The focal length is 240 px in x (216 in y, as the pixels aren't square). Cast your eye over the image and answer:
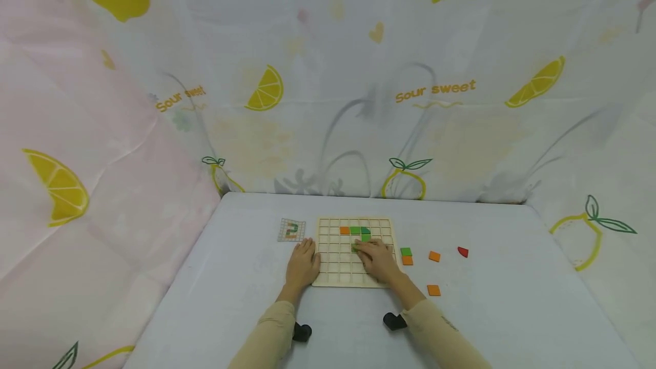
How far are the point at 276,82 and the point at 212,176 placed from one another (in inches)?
16.20

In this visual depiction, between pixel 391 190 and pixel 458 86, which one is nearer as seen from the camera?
pixel 458 86

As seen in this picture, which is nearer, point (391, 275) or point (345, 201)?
point (391, 275)

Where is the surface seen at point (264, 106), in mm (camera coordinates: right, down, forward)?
(-165, -205, 571)

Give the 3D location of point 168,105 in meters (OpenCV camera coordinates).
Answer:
(-0.405, -0.215, 0.589)

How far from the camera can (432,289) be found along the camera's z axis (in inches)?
21.44

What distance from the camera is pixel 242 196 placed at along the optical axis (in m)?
0.785

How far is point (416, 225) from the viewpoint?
0.682m

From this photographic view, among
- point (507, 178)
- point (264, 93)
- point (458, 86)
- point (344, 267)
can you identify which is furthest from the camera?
point (507, 178)

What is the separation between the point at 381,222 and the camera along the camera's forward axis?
2.260 ft

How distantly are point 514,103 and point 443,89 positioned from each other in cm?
15.9

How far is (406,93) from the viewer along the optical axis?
20.85 inches

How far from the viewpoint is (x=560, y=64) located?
459mm

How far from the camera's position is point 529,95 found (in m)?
0.508

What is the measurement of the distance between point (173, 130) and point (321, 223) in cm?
47.5

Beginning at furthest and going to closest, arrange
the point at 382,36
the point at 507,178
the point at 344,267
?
the point at 507,178, the point at 344,267, the point at 382,36

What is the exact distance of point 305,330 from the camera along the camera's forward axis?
478mm

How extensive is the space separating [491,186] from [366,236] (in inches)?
15.44

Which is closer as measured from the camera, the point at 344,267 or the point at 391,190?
the point at 344,267

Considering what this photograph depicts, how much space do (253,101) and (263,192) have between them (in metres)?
0.337

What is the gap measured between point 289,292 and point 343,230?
9.18 inches

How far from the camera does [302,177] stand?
724mm

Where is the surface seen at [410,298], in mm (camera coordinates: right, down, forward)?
(152, 253, 480)
